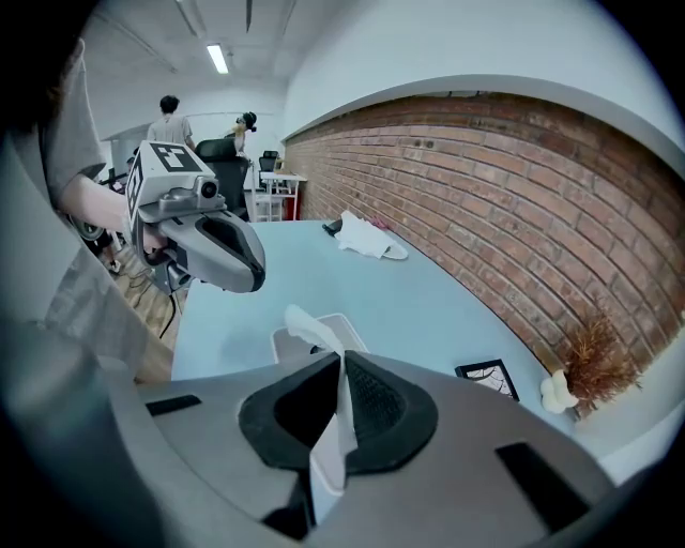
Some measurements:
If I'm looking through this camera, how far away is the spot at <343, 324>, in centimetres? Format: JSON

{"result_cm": 25.7}

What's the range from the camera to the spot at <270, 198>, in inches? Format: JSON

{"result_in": 81.1}

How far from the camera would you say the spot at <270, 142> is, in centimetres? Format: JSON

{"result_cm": 315.5}

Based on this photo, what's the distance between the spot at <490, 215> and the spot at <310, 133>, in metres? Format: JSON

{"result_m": 2.303}

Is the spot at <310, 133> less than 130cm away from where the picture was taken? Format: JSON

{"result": false}

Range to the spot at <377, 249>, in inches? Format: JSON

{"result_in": 21.9}

